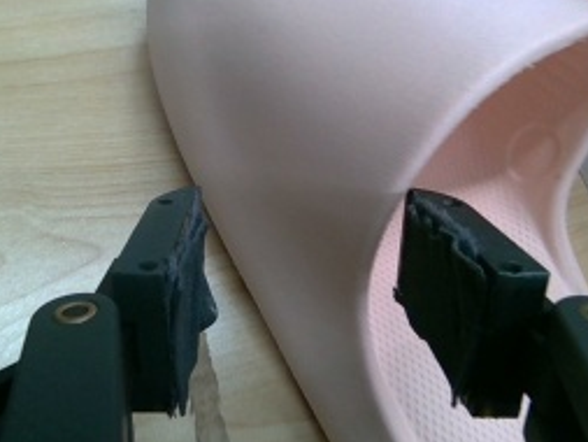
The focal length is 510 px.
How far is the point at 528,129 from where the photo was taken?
0.160 metres

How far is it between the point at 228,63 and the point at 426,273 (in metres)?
0.074

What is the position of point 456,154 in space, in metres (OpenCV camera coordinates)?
(0.052, -0.021, 0.168)

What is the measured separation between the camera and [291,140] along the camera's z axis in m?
0.118

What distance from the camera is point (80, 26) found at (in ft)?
0.535

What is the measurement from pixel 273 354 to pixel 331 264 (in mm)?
44

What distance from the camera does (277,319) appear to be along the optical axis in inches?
5.39

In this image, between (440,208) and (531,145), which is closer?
(440,208)

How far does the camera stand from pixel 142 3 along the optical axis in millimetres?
176

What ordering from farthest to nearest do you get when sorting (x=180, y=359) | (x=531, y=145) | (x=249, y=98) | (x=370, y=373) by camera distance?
(x=531, y=145) → (x=249, y=98) → (x=370, y=373) → (x=180, y=359)

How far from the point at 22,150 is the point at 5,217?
0.021 metres

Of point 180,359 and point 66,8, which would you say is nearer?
point 180,359

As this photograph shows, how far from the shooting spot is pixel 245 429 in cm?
13.5

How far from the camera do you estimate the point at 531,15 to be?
0.099 metres

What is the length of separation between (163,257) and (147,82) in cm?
10.6

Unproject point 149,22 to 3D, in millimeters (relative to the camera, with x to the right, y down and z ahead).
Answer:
(-46, -63, 156)

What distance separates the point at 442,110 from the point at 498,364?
0.042 metres

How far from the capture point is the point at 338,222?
0.111 metres

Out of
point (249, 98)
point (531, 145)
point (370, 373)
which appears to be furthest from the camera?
point (531, 145)

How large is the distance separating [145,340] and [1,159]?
0.096 m

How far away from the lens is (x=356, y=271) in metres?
0.096

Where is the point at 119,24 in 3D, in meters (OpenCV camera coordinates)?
(-0.060, -0.068, 0.169)

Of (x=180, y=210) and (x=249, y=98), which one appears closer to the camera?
(x=180, y=210)
